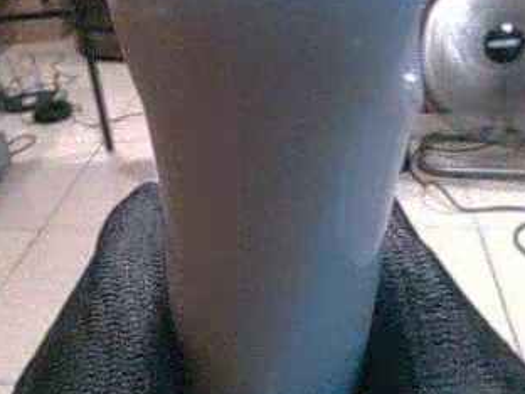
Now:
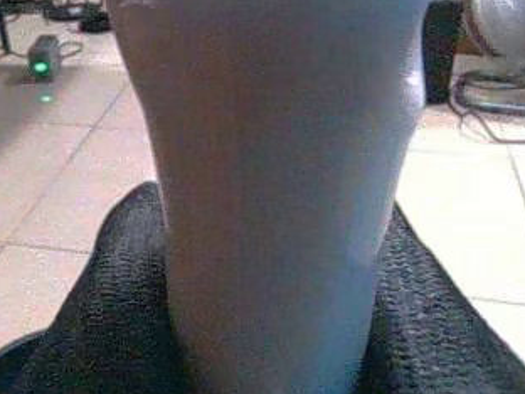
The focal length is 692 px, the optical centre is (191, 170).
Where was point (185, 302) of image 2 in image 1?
on the gripper
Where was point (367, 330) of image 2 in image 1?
on the gripper
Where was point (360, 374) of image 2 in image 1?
on the gripper
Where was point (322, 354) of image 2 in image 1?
on the gripper
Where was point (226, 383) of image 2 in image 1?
on the gripper
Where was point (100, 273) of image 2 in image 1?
on the gripper
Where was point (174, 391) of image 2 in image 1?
on the gripper
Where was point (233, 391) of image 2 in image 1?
on the gripper
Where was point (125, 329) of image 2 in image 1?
on the gripper
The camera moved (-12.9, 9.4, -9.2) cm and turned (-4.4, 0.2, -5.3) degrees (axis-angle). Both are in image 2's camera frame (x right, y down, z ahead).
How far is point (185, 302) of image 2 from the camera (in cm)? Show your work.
In image 1: it moves with the camera, so can't triangulate
Depth: about 6.2 cm
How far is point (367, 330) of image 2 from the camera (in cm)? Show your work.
In image 1: it moves with the camera, so can't triangulate
Depth: about 6.2 cm
